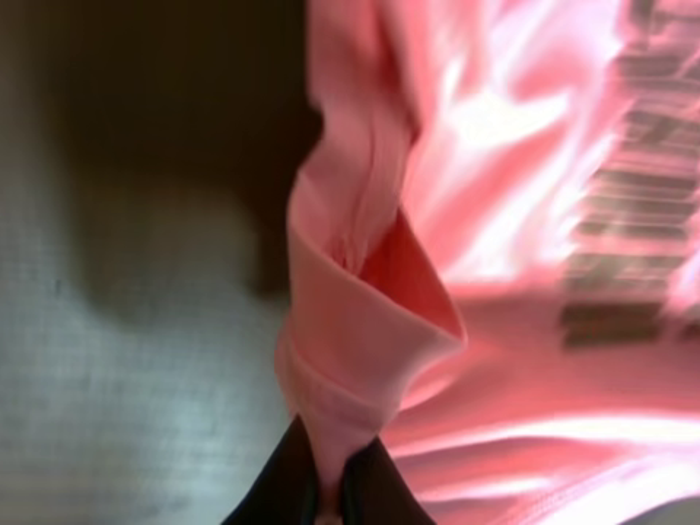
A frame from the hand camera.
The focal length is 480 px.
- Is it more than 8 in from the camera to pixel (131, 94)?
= no
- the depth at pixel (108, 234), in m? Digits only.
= 0.122
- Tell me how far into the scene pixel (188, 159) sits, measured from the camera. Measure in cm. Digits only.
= 12.5
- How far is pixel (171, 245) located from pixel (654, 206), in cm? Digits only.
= 17.9
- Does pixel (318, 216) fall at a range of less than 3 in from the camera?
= no
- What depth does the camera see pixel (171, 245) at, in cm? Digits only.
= 12.9
